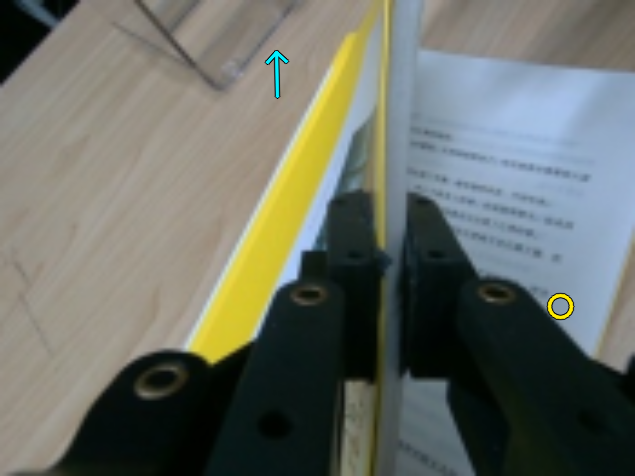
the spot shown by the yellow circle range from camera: 0.144 metres
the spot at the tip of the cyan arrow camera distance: 0.269 metres
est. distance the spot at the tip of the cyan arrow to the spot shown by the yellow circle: 0.217 metres
